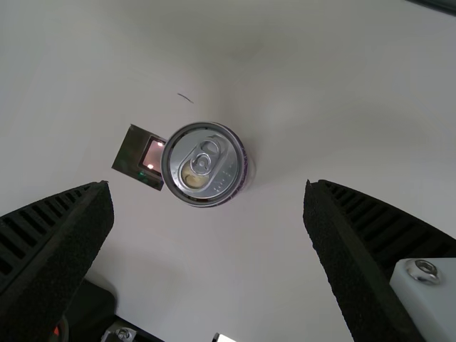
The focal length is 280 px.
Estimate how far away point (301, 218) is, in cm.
31.9
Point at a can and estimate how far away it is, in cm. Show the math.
Position in the image: (206, 167)
Edges: (185, 126), (223, 202)
Size in pixels = √((223 - 185)² + (202 - 126)²) = 85 px
Actual size ≈ 5.6 cm
Depth = focal length · actual size / size in pixels = 280 · 5.6 / 85 = 18.4 cm
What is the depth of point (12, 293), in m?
0.061
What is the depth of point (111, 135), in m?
0.355
